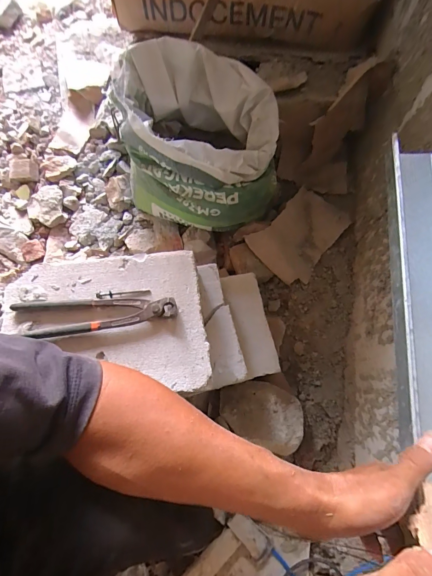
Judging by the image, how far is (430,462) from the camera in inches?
9.47

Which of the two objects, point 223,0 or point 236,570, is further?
point 223,0

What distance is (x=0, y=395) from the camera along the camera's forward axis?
191mm

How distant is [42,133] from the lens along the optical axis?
80.1cm

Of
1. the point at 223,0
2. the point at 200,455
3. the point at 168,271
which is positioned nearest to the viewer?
the point at 200,455

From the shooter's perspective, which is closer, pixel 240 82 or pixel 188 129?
pixel 240 82

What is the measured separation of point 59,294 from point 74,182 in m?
0.44

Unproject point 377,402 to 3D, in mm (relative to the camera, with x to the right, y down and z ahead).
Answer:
(258, 182, 488)

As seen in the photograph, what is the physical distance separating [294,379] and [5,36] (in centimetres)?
136.8

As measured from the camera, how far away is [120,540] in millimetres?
242

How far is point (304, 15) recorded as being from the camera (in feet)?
2.09

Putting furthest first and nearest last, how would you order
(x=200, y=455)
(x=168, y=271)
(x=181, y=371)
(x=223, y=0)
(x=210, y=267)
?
(x=223, y=0)
(x=210, y=267)
(x=168, y=271)
(x=181, y=371)
(x=200, y=455)

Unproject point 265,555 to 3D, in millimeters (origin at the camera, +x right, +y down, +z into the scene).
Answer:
(86, 458, 525)

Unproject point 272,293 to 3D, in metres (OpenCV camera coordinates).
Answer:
(0.128, 0.012, 0.691)

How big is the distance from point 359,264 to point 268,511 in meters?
0.52

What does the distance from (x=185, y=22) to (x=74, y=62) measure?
17.63 inches

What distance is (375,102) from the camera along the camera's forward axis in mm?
647

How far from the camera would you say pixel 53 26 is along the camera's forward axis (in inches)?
38.77

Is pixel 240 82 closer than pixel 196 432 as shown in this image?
No

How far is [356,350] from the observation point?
59.3 cm

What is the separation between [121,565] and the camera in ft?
0.82

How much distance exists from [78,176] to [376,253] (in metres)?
0.70

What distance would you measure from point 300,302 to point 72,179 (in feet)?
2.05
